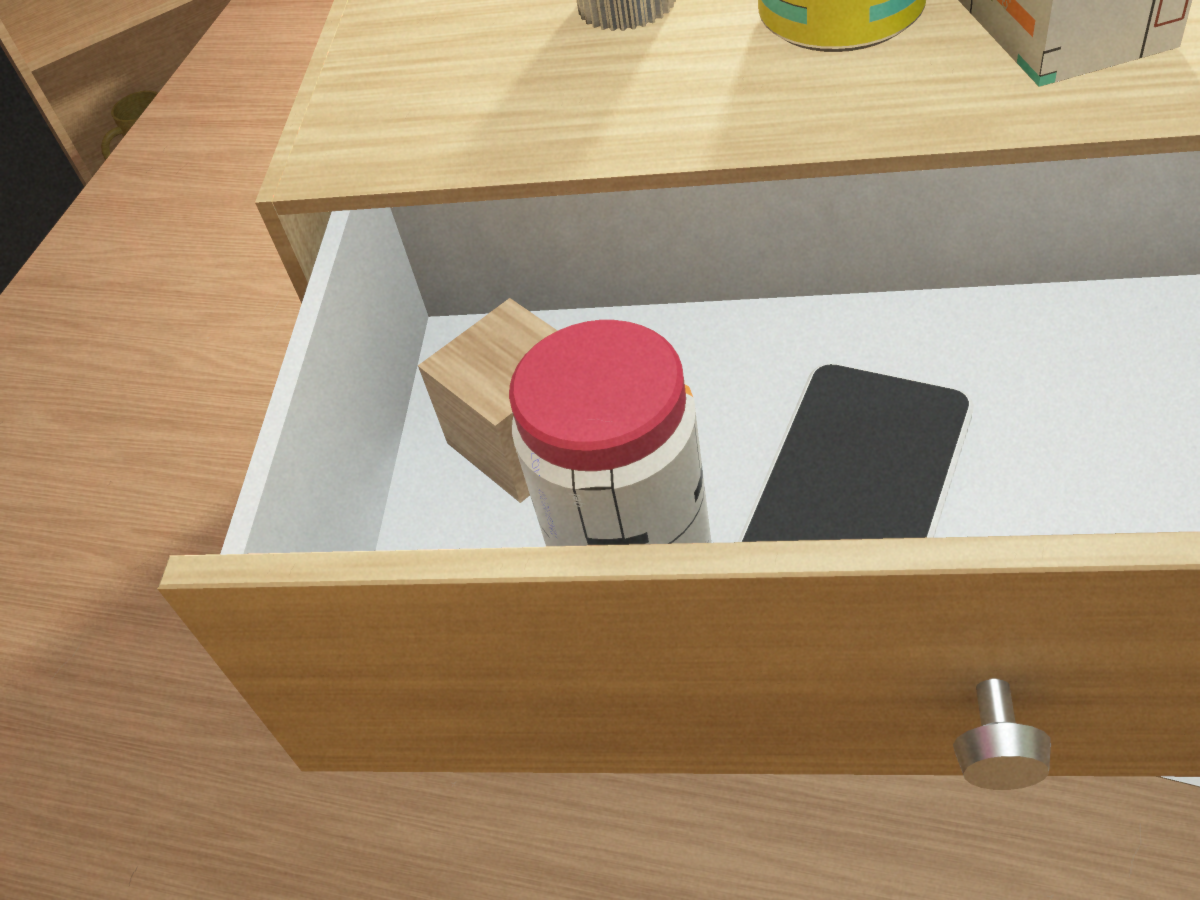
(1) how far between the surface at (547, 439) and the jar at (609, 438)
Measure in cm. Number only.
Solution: 2.1
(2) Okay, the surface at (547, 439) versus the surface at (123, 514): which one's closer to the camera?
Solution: surface at (547, 439)
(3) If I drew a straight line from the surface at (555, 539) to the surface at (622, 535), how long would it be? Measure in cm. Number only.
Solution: 3.0
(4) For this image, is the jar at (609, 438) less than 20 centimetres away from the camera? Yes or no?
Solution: no
